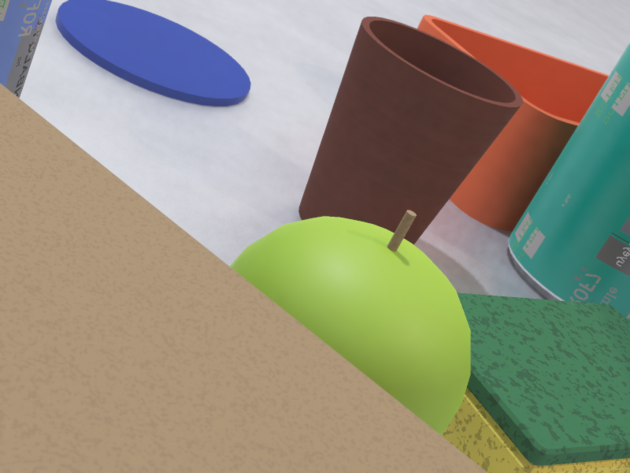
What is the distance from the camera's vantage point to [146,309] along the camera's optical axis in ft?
0.562

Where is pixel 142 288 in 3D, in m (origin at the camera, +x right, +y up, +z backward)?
(-0.032, -0.009, -0.177)

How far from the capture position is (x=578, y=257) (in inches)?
15.48

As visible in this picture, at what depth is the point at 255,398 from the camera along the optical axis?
163mm

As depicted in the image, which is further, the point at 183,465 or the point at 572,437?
the point at 572,437

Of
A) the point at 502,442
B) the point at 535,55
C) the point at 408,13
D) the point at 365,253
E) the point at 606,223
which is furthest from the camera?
the point at 408,13

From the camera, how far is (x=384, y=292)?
0.695ft

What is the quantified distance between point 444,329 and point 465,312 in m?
0.079

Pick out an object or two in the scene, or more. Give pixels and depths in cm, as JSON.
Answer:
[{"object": "cup", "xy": [404, 128], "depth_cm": 32.7}]

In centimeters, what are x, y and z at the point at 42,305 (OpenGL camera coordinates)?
(-4.5, -1.1, -15.9)

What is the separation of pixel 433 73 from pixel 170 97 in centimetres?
11.5

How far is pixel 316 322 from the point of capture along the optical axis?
0.206m

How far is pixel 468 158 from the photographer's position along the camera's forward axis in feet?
1.113

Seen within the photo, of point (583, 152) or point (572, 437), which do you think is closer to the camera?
point (572, 437)

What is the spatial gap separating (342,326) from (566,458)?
0.086 metres

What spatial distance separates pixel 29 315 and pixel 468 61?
25.4 centimetres

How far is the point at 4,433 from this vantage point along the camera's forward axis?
0.132 meters

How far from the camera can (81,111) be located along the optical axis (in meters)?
0.363
